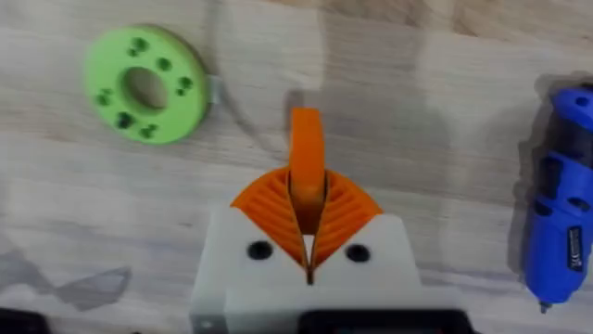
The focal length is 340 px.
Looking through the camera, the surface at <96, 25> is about 9.9 inches away.
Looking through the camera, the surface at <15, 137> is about 11.8 inches away.
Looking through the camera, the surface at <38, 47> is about 10.3 inches away.
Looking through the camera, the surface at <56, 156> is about 12.1 inches away.
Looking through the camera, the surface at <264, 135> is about 11.4 inches away.
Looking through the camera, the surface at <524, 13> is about 9.4 inches away.
